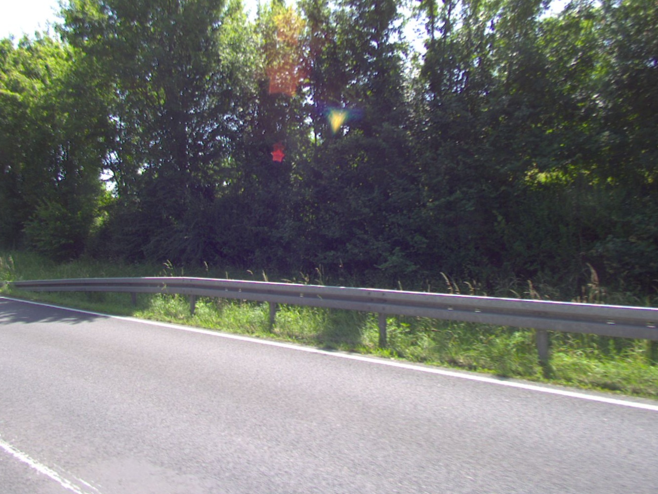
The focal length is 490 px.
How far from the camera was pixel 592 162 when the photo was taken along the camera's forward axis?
1072 centimetres

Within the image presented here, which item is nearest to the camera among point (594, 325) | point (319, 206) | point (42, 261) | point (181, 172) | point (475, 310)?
point (594, 325)

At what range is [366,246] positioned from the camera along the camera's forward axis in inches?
454

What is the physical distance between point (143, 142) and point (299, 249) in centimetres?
909

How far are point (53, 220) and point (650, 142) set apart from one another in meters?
20.2

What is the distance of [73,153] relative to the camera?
21.0m

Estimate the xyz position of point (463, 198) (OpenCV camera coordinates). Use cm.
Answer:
(255, -92, 989)

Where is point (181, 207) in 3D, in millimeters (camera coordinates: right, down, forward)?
(-4875, -1254, 15772)

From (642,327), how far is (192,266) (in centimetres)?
1277

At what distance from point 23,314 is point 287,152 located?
24.4 feet

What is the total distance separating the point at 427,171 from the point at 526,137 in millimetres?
1886

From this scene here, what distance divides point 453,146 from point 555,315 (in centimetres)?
507

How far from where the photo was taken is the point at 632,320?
5.40m

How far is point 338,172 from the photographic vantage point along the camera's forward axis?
11.5m

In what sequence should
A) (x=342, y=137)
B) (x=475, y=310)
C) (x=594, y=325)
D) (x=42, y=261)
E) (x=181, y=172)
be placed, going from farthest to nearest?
(x=42, y=261) > (x=181, y=172) > (x=342, y=137) > (x=475, y=310) > (x=594, y=325)

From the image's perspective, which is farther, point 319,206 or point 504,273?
point 319,206

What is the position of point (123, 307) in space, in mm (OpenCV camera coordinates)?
(-4453, 1278, 10272)

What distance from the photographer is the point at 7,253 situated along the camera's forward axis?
1024 inches

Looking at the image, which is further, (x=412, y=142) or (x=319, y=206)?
(x=319, y=206)

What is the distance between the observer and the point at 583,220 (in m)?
9.26

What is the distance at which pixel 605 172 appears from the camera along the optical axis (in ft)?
30.9

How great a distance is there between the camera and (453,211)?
998cm

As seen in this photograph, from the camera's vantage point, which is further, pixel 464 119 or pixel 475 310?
pixel 464 119
